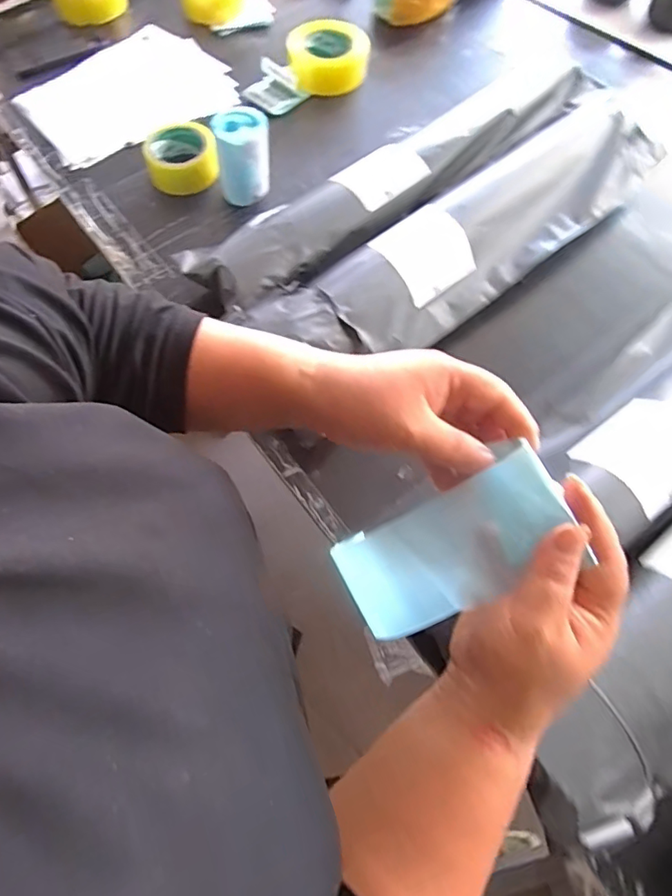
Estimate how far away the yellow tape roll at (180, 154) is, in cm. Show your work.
Opposite edges: (143, 159), (218, 159)
Actual size ≈ 11.3 cm
Apparent size = 218 - 143 = 75 px
Focal length ≈ 500 px
Depth = focal length × actual size / apparent size = 500 × 11.3 / 75 = 75.3 cm
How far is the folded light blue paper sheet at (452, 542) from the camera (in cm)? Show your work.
Opposite edges: (357, 609), (559, 484)
Actual size ≈ 15.8 cm
Apparent size = √((559 - 357)² + (609 - 484)²) = 238 px
Depth = focal length × actual size / apparent size = 500 × 15.8 / 238 = 33.2 cm
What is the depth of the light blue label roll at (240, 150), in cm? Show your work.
Opposite edges: (237, 106), (252, 205)
Actual size ≈ 14.4 cm
Apparent size = √((252 - 237)² + (205 - 106)²) = 100 px
Depth = focal length × actual size / apparent size = 500 × 14.4 / 100 = 72.0 cm
